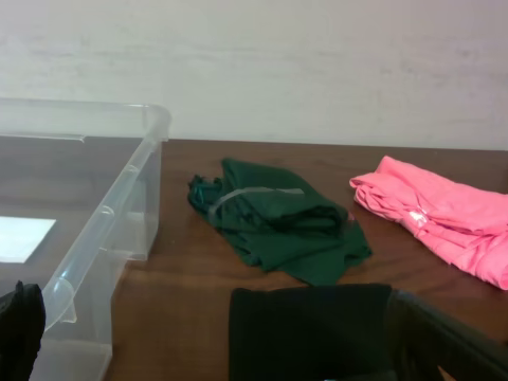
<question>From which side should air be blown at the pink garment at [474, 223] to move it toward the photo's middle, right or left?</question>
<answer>right</answer>
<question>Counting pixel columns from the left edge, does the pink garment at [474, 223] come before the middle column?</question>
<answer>no</answer>
